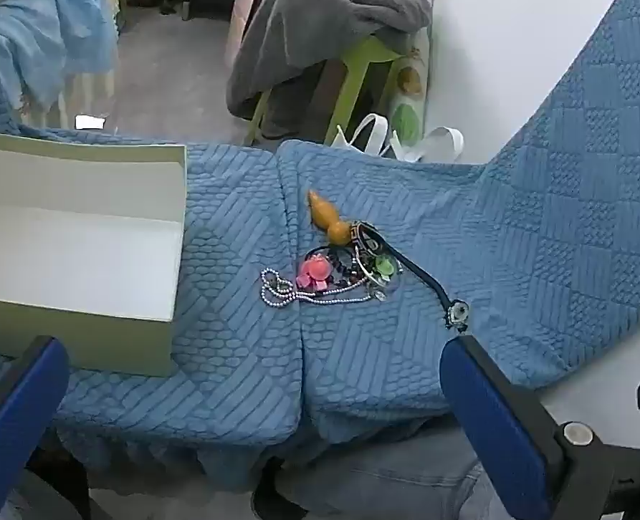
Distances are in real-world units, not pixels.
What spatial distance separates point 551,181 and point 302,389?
45.5cm

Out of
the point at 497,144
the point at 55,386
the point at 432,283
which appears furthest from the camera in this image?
the point at 497,144

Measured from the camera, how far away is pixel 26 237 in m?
0.383

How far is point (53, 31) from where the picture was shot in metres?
0.518

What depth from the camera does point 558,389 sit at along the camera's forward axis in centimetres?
56.4

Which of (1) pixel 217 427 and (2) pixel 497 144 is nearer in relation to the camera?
(1) pixel 217 427

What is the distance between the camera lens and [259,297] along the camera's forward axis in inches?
17.04

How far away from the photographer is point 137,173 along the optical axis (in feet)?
1.258

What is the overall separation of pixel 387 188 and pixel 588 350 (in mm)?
360

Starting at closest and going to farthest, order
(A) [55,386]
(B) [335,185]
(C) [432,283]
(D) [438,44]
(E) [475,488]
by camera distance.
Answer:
(A) [55,386] < (E) [475,488] < (C) [432,283] < (B) [335,185] < (D) [438,44]

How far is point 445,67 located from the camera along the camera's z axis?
997 millimetres

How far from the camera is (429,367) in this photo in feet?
1.489

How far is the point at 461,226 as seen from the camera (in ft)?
2.024

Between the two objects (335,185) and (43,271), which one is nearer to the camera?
(43,271)

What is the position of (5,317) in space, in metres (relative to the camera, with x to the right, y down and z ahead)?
(-0.219, 0.048, 0.253)

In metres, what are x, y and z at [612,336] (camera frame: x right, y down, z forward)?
(0.375, 0.106, 0.467)

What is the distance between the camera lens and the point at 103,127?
107.8cm

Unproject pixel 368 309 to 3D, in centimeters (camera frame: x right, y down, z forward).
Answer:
(5.2, 5.3, 47.0)

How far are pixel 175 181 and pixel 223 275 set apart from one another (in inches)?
4.16

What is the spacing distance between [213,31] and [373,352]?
1555mm

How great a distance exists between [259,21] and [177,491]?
3.350 feet

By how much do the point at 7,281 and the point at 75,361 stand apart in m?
0.122

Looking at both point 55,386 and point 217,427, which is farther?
point 217,427
